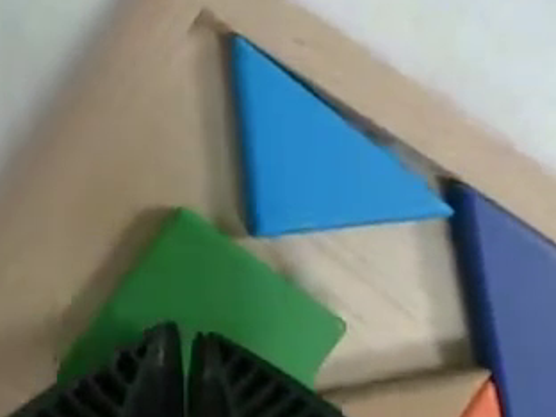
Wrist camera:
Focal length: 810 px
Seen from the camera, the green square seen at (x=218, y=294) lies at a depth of 0.137 m.
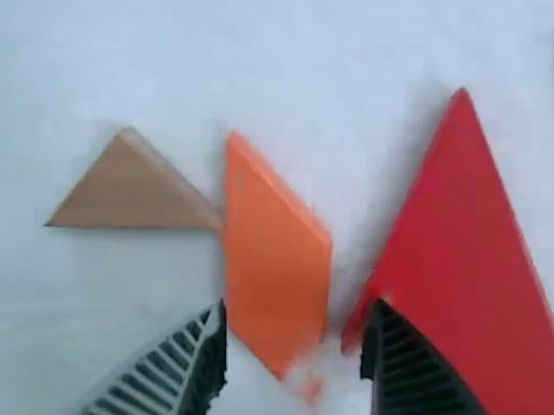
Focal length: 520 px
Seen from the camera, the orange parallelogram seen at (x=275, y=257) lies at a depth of 0.134 m.
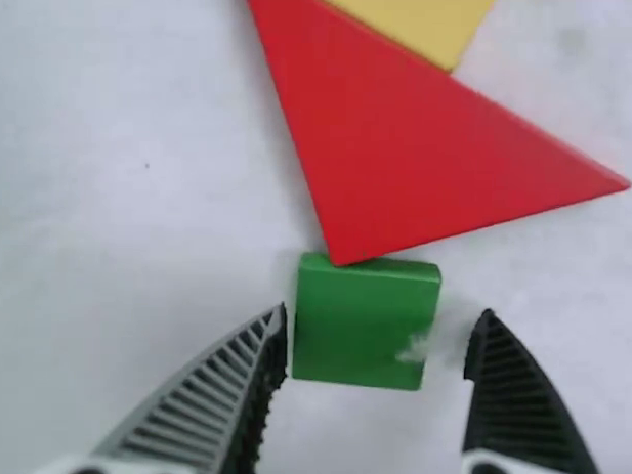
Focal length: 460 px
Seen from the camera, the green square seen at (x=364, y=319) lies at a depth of 0.119 m.
